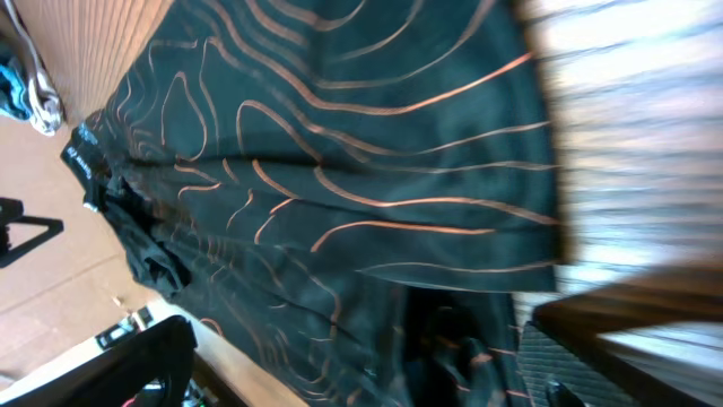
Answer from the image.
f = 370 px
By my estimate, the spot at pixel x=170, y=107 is two hundred six millimetres from the camera.
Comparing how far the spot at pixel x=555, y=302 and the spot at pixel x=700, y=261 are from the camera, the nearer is the spot at pixel x=700, y=261.
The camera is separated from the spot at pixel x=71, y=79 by four hundred four millimetres.
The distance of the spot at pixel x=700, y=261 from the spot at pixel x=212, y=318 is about three hundred sixty-one millimetres.
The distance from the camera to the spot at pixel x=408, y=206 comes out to one hundred four millimetres.
